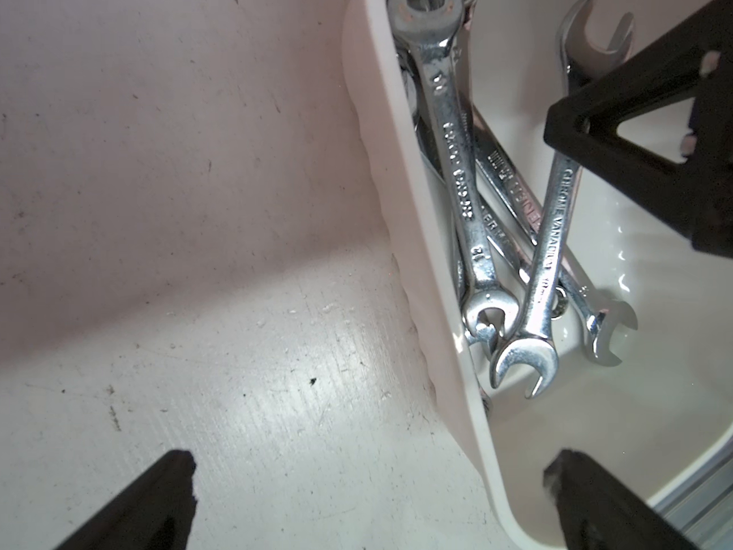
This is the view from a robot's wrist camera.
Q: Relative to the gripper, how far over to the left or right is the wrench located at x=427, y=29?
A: Right by 22mm
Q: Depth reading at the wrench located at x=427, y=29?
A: Roughly 154mm
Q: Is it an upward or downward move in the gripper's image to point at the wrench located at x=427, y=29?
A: Up
